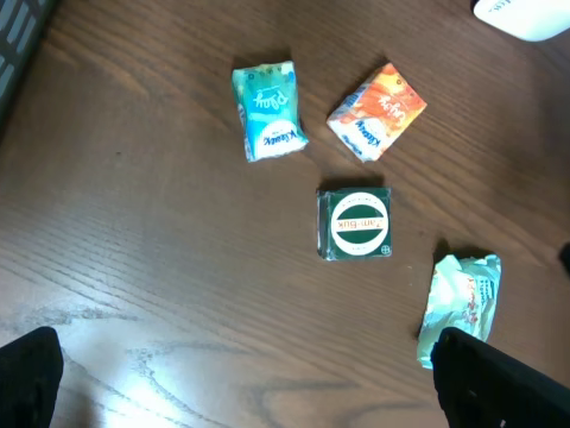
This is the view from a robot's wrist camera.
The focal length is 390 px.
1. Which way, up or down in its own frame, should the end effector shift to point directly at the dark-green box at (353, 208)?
Down.
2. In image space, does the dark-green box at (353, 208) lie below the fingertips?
No.
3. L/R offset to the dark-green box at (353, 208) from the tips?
Right 9.6 cm.
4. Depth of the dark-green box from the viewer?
34.1 cm.
